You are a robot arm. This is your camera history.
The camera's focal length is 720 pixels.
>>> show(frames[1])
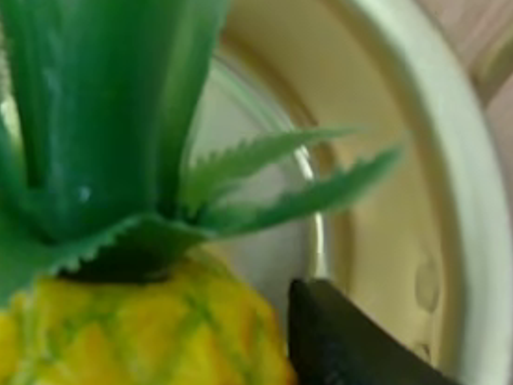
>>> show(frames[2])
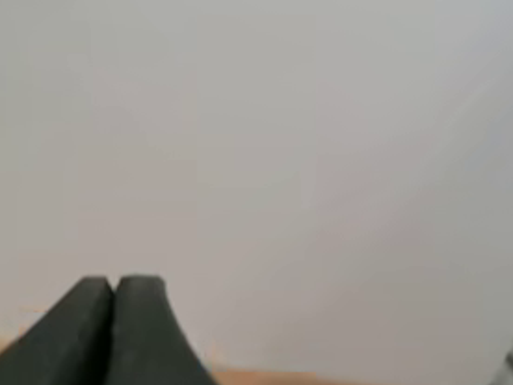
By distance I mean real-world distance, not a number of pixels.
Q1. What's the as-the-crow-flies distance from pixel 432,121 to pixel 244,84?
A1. 13.0 centimeters

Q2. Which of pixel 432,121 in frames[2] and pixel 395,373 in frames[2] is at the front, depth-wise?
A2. pixel 432,121 in frames[2]

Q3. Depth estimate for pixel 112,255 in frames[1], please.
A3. 9.0 centimeters

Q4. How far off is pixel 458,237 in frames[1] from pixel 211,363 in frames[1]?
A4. 5.8 centimeters

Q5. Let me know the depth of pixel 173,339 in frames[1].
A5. 8.4 centimeters

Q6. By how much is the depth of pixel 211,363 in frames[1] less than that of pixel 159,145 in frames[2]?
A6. 36.8 centimeters

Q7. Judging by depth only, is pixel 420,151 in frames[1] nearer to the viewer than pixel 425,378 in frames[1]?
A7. no

